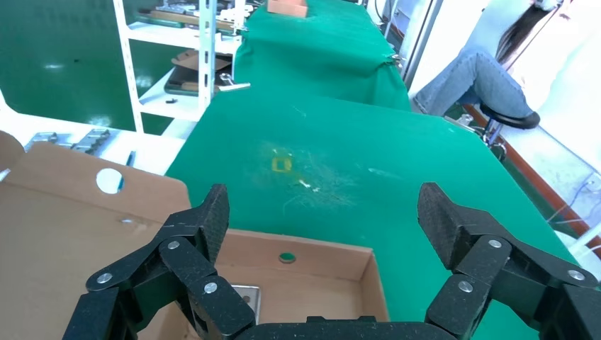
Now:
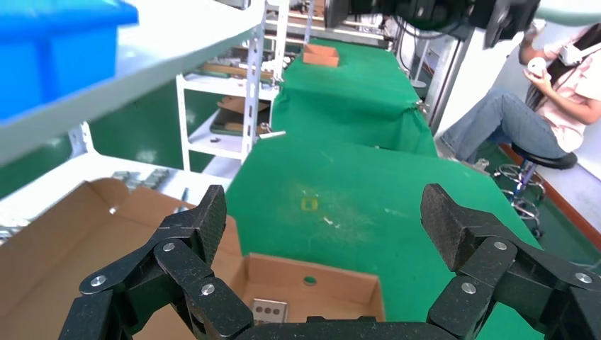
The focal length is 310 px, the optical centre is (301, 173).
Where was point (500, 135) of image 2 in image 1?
[471, 96]
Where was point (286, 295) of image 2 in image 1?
[258, 276]
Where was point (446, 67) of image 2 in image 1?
[420, 23]
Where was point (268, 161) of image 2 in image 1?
[230, 117]
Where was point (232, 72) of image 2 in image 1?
[185, 21]
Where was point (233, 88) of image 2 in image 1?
[188, 39]
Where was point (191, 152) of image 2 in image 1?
[143, 114]
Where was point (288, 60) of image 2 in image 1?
[251, 9]
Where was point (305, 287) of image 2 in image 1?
[281, 266]
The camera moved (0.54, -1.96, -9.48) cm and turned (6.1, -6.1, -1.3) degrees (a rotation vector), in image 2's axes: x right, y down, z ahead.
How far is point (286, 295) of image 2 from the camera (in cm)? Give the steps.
Match in image 1: (258, 276)
Lens distortion: small
With the camera's turn undone = (258, 276) rotated by (-6.1, 6.1, 1.3) degrees = (287, 312)
Shift in y = 312 - 295 = 17 px
Pixels from centre = 312 - 173 = 139 px
Depth = (focal length * move down - pixels from centre * move ahead) / shift = (310 * (-1.96) - 139 * (-9.48)) / 17 = (-607.6 - (-1317.72)) / 17 = 710.12 / 17 = 41.8 cm
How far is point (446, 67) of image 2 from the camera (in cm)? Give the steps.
Match in image 1: (420, 23)
Lens distortion: small
With the camera's turn undone = (420, 23) rotated by (-6.1, 6.1, 1.3) degrees = (456, 59)
Shift in x = 456 - 446 = 10 px
Pixels from centre = 456 - 301 = 155 px
Depth = (focal length * move right - pixels from centre * move ahead) / shift = (310 * 0.54 - 155 * (-9.48)) / 10 = (167.4 - (-1469.4)) / 10 = 1636.8 / 10 = 163.7 cm
